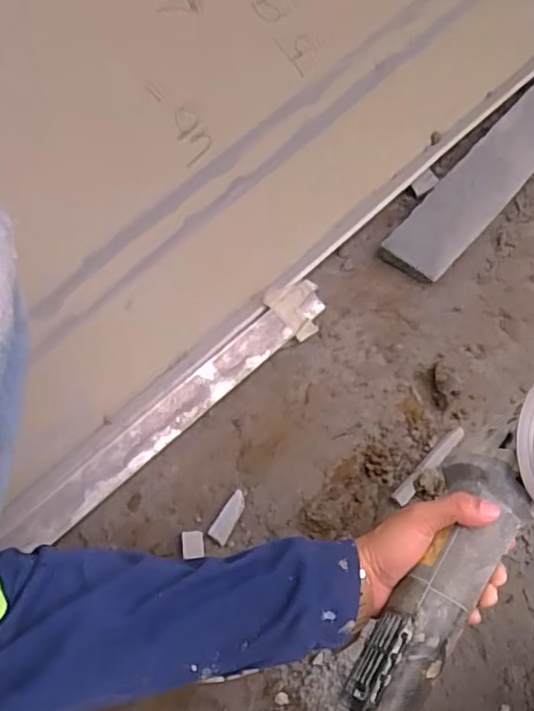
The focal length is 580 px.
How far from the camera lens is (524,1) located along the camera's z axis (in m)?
0.760

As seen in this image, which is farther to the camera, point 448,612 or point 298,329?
point 298,329

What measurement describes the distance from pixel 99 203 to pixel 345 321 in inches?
10.66

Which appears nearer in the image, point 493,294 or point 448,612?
point 448,612

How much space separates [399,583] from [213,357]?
0.360 m

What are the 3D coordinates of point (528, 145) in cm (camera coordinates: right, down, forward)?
(33.5, -25.0, 74.0)

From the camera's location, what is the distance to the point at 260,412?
666mm

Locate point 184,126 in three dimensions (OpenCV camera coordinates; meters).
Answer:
(-0.058, -0.192, 0.620)

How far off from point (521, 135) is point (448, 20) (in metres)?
0.146

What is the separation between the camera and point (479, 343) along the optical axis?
65.9cm

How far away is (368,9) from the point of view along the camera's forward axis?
0.661 meters

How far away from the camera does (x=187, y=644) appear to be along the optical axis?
0.328m

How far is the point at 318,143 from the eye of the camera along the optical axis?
0.691 metres

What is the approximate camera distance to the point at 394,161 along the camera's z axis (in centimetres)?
74.5

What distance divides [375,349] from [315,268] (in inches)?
4.83

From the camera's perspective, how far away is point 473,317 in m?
0.674

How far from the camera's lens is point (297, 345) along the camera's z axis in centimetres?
70.0

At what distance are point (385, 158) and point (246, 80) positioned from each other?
0.617ft

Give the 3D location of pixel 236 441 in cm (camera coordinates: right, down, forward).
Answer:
(-2.4, 10.3, 65.6)

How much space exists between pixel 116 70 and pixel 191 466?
13.92 inches
